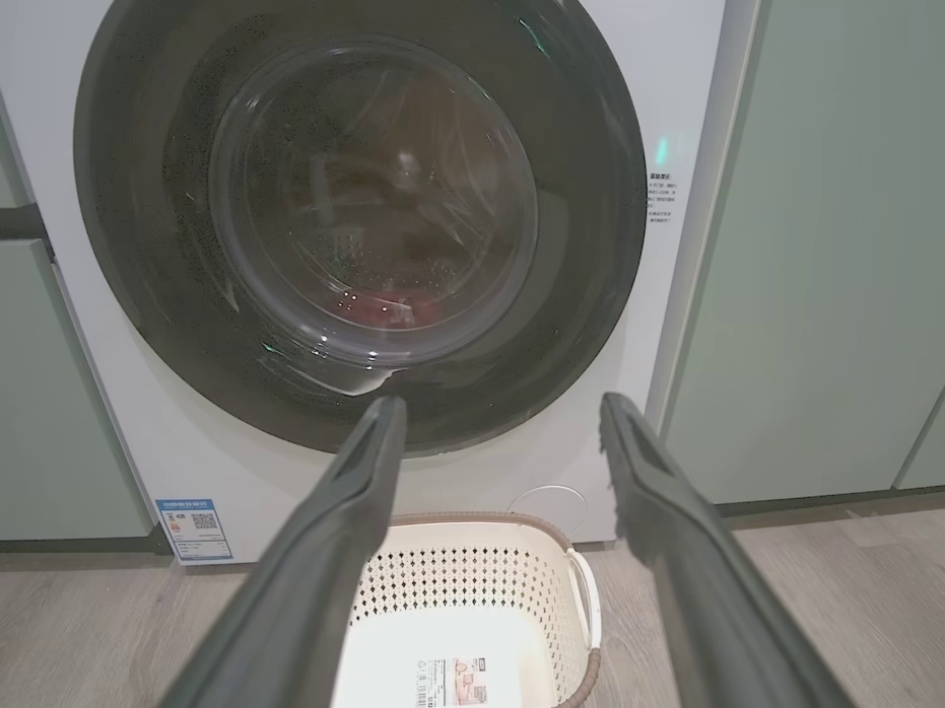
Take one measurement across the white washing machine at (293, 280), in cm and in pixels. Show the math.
Real span: about 59.7 cm
Edges: (62, 280), (670, 280)
Apparent span = 670 - 62 = 608 px
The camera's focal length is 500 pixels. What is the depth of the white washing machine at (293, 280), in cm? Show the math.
Depth = focal length * real span / apparent span = 500 * 59.7 / 608 = 49.1 cm
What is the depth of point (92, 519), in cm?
60.1
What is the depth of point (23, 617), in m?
0.62
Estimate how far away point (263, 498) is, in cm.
61.2
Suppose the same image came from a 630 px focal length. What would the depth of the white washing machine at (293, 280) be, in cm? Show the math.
Depth = focal length * real span / apparent span = 630 * 59.7 / 608 = 61.9 cm
